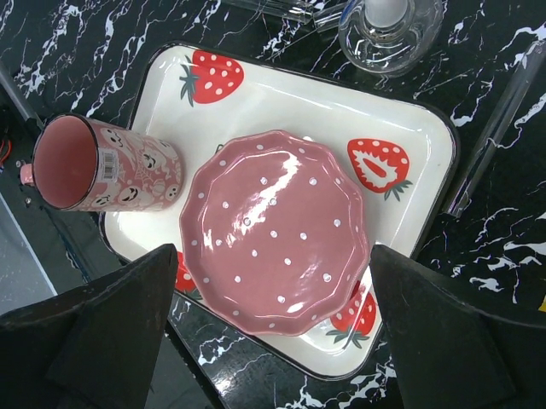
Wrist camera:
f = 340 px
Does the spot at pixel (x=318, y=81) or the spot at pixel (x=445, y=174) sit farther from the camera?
spot at pixel (x=318, y=81)
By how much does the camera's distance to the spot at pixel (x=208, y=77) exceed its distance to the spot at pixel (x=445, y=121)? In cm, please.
10.4
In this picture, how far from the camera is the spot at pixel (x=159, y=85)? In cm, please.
39.8
